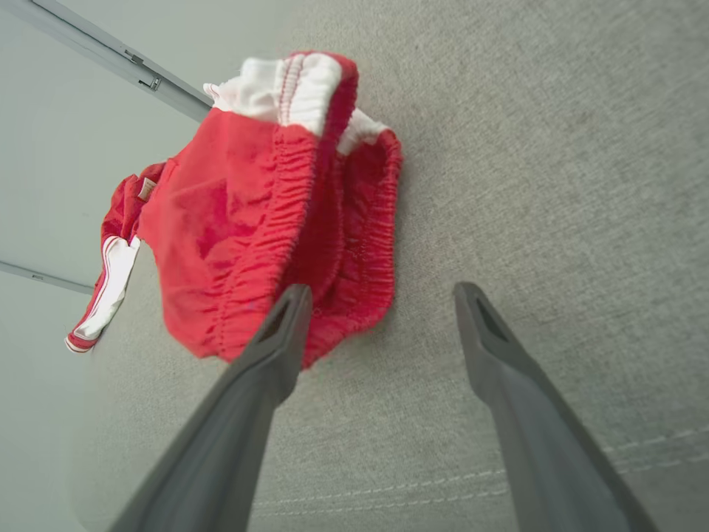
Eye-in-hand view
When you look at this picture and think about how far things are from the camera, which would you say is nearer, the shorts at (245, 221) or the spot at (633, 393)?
The spot at (633, 393).
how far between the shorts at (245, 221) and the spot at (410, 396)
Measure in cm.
8.3 cm.
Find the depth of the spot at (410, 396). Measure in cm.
12.8 cm.
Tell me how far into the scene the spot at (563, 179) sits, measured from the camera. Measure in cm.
10.0 cm.
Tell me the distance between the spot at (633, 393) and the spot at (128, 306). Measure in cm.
43.9 cm.
